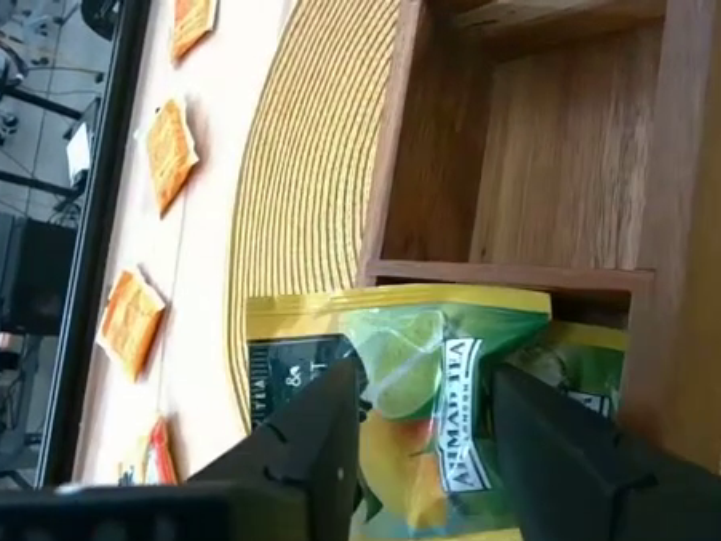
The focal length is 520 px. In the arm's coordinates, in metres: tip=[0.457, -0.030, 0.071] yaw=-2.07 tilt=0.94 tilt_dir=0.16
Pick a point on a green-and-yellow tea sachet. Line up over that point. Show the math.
Green-and-yellow tea sachet: pixel (427, 327)
Where the gripper would land: (439, 385)
Gap right in the image ≈ -0.002 m
Gap up in the image ≈ 0.014 m
Image right, in the arm's axes = (cos(yaw), sin(yaw)) = (cos(-2.07), sin(-2.07)) = (-0.479, -0.878)
Image up, in the arm's axes = (-sin(yaw), cos(yaw)) = (0.878, -0.479)
Move = gap right · image right + gap up · image up = -0.002 · (-0.479, -0.878) + 0.014 · (0.878, -0.479) = (0.013, -0.005) m
New position = tip + move = (0.457, -0.030) + (0.013, -0.005) = (0.470, -0.035) m
Distance to move = √(0.013² + (-0.005)²) = 0.014 m
Lined up before the move (within 0.02 m)? 0.014 < 0.02, so yes
